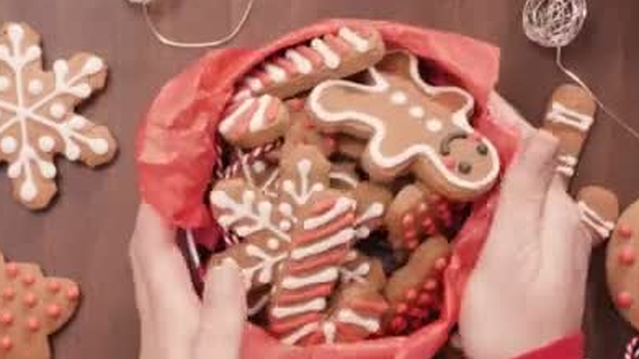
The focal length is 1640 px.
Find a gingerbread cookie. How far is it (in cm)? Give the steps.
Pixel: (411, 128)
Edges: (326, 82), (497, 175)
Apparent span = √((497 - 326)² + (175 - 82)²) = 195 px
True span ≈ 10.3 cm
Distance from the camera = focal length · true span / apparent span = 1640 · 10.3 / 195 = 86.6 cm
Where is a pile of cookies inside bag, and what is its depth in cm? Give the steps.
Pixel: (345, 186)
Edges: (326, 340), (365, 30)
Apparent span = √((365 - 326)² + (340 - 30)²) = 312 px
True span ≈ 16.7 cm
Distance from the camera = focal length · true span / apparent span = 1640 · 16.7 / 312 = 87.8 cm
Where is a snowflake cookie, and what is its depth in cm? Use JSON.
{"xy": [25, 115], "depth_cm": 97.9}
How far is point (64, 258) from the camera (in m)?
0.983
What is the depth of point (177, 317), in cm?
88.2
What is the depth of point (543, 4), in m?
0.970
